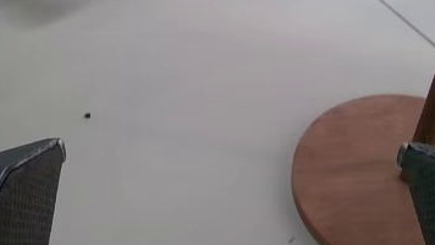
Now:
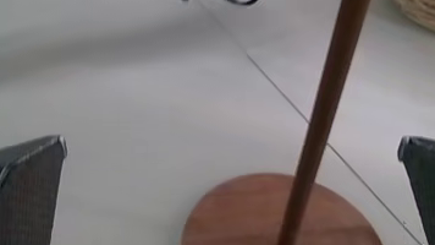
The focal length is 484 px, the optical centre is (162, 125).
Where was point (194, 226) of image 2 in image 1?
[306, 154]
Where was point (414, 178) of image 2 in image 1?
on the gripper
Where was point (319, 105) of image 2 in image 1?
out of view
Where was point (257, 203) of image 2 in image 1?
[376, 128]
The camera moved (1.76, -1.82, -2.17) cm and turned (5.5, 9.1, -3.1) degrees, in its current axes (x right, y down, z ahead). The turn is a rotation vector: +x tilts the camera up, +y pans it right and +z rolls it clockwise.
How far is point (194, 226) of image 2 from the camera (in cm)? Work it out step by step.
Match in image 1: (306, 154)
Lens distortion: small
With the camera's turn undone = (306, 154) rotated by (-5.5, -9.1, 3.1) degrees = (224, 205)
Shift in x = 224 - 194 = 30 px
Pixels from centre = 224 - 162 = 62 px
Depth = (focal length * move right - pixels from centre * move ahead) / shift = (484 * 1.76 - 62 * (-2.17)) / 30 = (851.84 - (-134.54)) / 30 = 986.38 / 30 = 32.9 cm
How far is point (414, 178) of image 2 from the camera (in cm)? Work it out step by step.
Match in image 1: it moves with the camera, so can't triangulate
Estimated depth ≈ 10.1 cm
